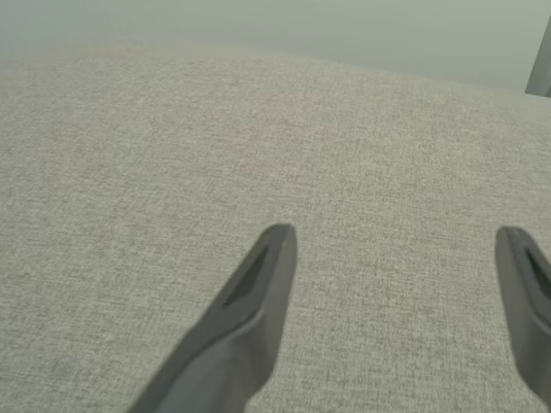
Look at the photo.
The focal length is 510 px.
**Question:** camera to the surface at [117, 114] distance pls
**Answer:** Approx. 13.4 inches

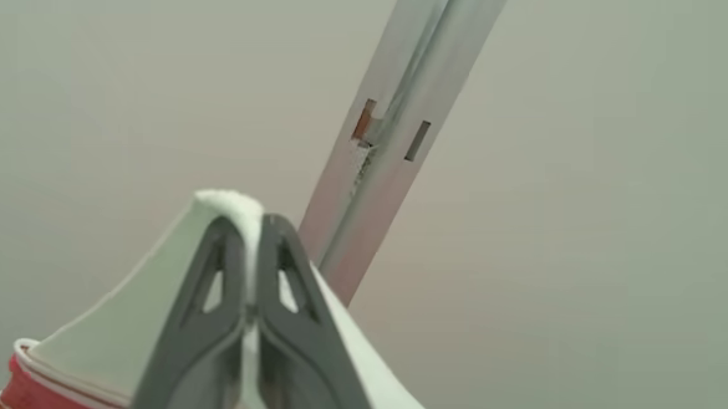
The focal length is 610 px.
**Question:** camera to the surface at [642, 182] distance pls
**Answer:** Approx. 23.7 inches

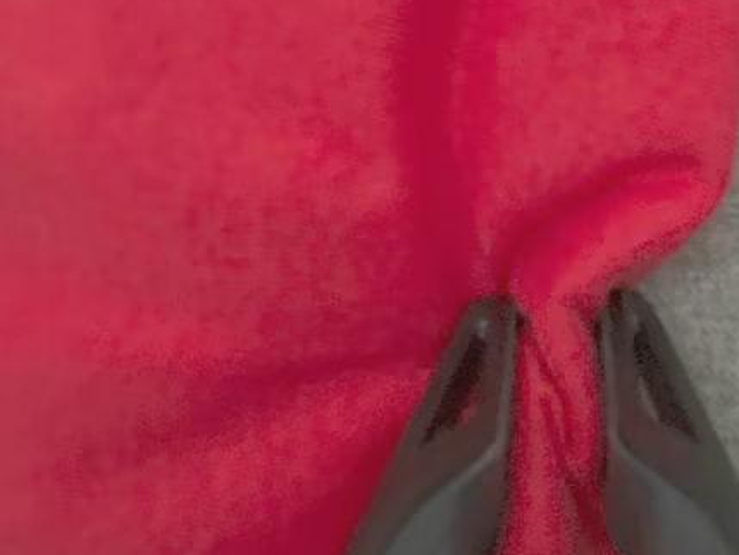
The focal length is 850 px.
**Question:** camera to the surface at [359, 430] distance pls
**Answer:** Approx. 4.0 inches

